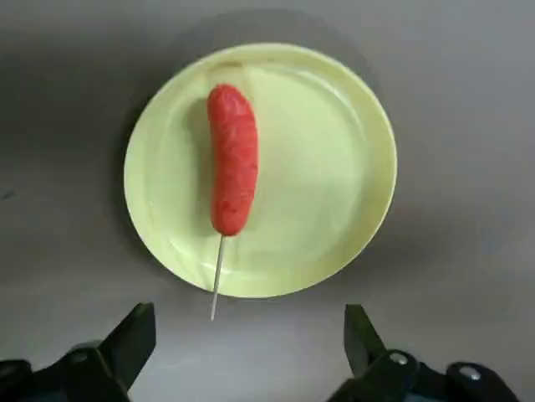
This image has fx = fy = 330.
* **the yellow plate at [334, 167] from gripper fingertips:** 12.5 cm.
